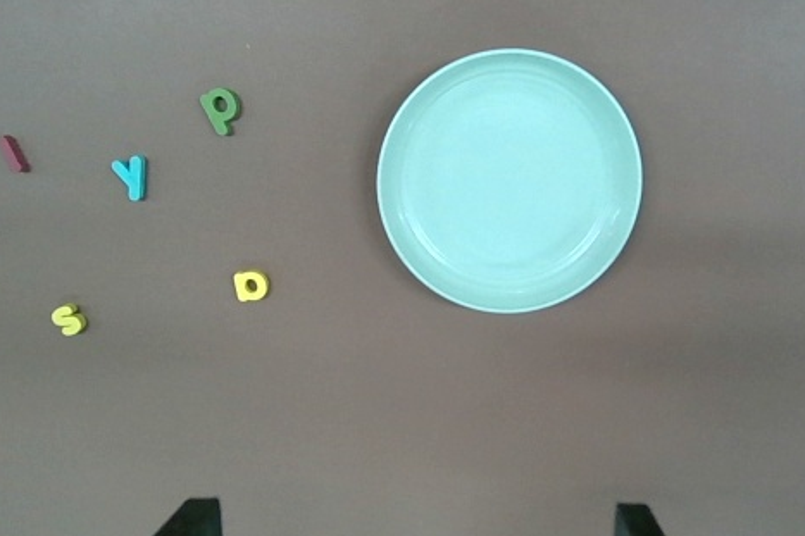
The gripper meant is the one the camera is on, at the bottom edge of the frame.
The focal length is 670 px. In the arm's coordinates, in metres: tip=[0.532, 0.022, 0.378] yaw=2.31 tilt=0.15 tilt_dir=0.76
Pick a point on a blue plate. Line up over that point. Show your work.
Blue plate: at (511, 178)
Spot straight below the gripper: (447, 227)
Error right in the picture ≈ 0.050 m
Error up in the picture ≈ 0.038 m
Picture right, in the arm's axes = (cos(yaw), sin(yaw)) = (cos(2.31), sin(2.31)) = (-0.674, 0.739)
Picture up, in the arm's axes = (-sin(yaw), cos(yaw)) = (-0.739, -0.674)
Move = error right · picture right + error up · picture up = 0.050 · (-0.674, 0.739) + 0.038 · (-0.739, -0.674) = (-0.062, 0.011) m
Goal = tip + move = (0.532, 0.022) + (-0.062, 0.011) = (0.470, 0.033) m
Distance to move = √((-0.062)² + 0.011²) = 0.063 m
Lined up before moving (within 0.02 m)? 0.063 ≥ 0.02, so no
